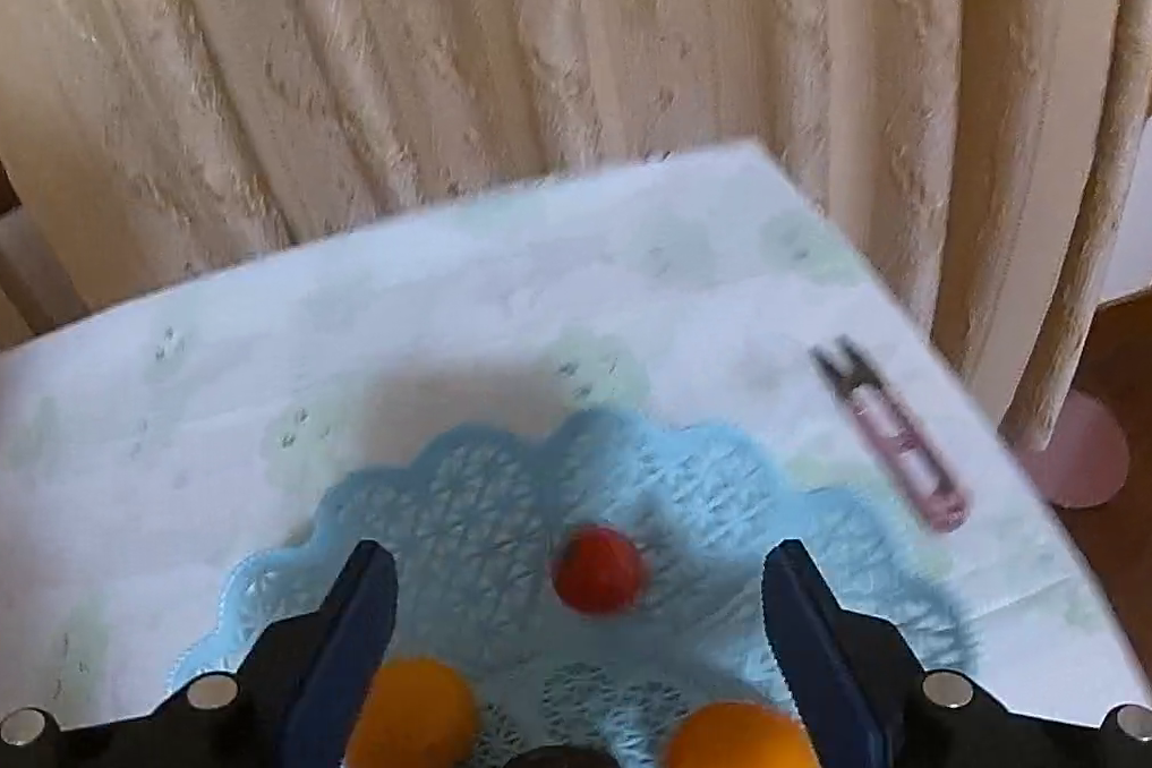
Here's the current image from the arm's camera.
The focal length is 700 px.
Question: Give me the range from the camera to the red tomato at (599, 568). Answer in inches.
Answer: Depth: 7.9 in.

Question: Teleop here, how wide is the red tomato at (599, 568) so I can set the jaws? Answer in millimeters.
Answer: That'd be about 29 mm.

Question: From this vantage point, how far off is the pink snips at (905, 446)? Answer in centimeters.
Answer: 24.1 cm.

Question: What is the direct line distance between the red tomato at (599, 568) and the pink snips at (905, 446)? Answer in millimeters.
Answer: About 128 mm.

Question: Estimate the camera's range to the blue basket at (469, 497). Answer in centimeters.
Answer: Approximately 21.1 cm.

